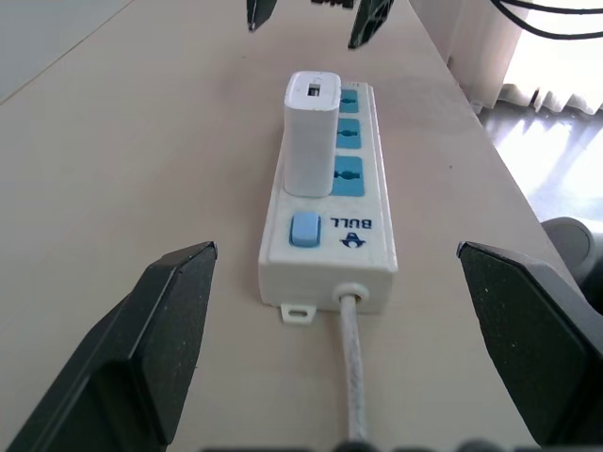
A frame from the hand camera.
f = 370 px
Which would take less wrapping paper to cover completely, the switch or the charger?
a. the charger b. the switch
b
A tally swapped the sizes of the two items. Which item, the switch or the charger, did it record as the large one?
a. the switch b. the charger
a
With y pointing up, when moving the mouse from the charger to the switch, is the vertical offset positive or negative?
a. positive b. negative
b
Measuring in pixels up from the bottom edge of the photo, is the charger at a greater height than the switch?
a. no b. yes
b
